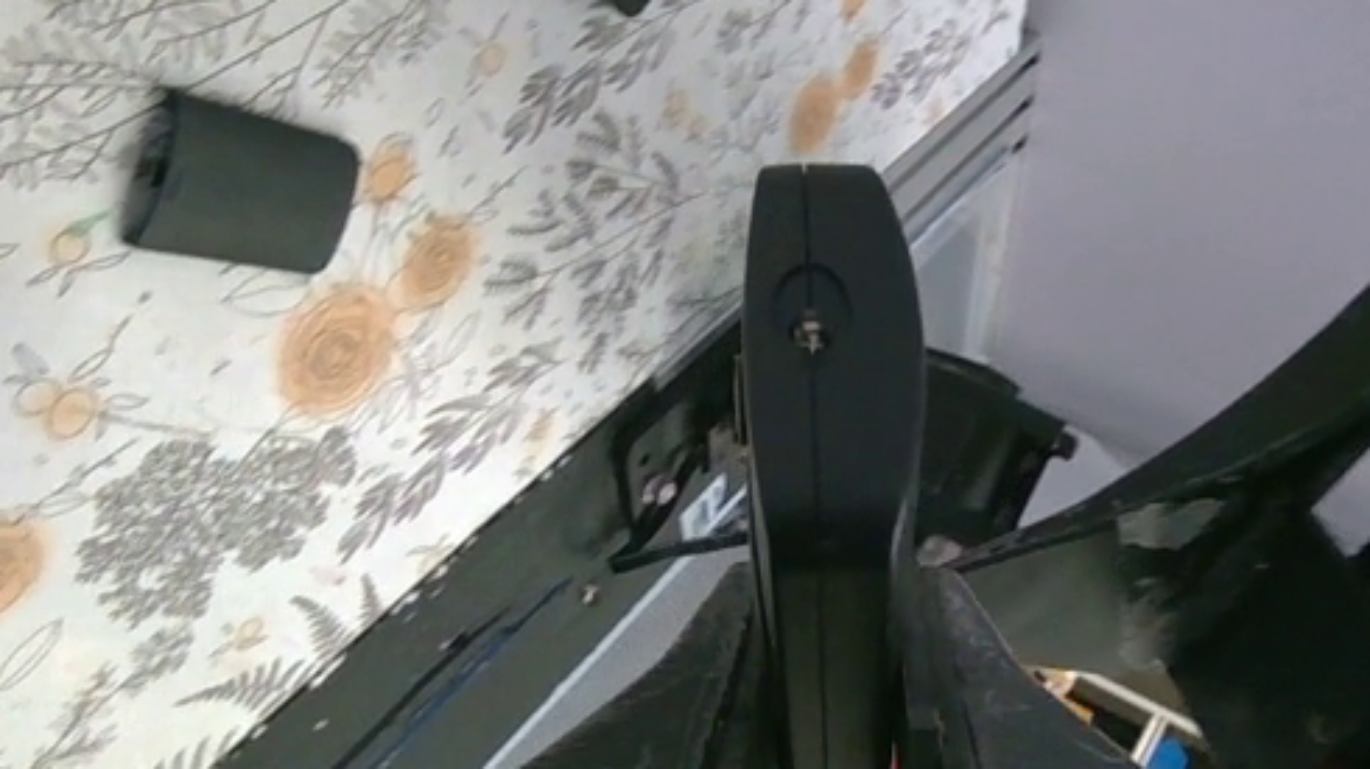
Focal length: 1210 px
width of the small black cover at pixel <241, 185> ... 3.6 cm
true length of the small black cover at pixel <241, 185> ... 5.3 cm
the small black cover at pixel <241, 185> range from camera ... 29.3 cm
